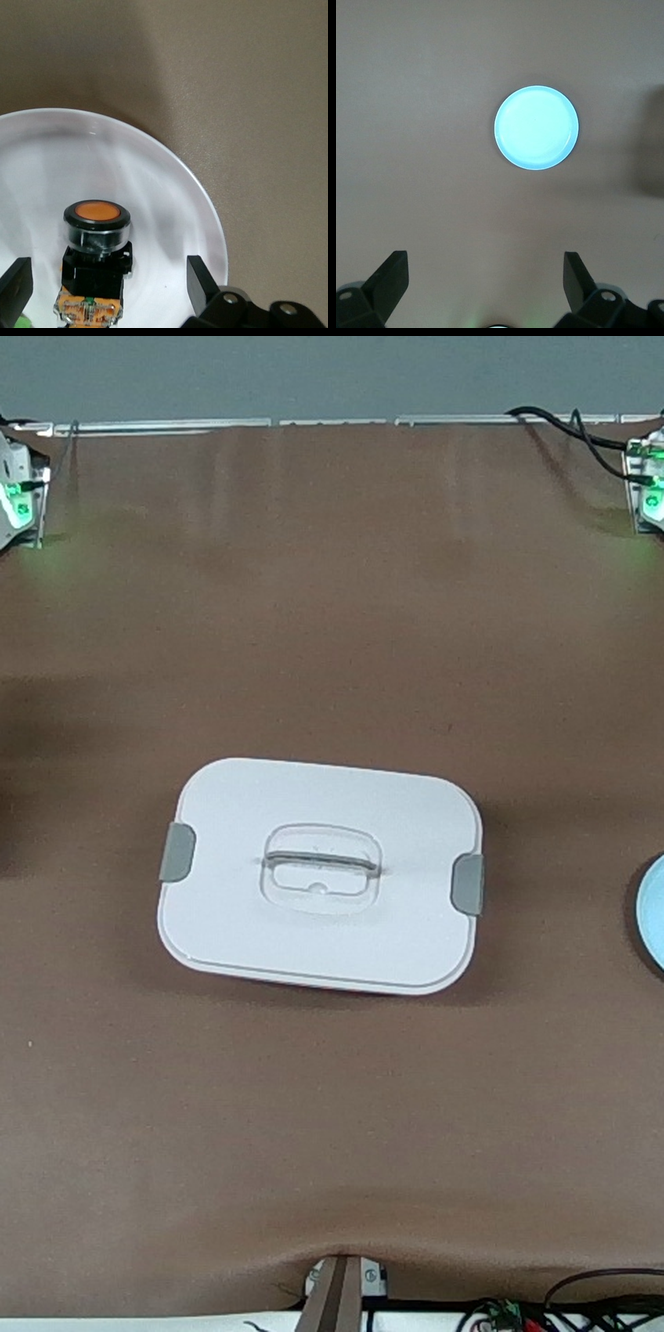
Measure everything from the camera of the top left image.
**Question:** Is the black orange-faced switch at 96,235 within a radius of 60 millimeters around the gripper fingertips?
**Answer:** yes

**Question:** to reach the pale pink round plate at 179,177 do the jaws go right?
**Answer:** yes

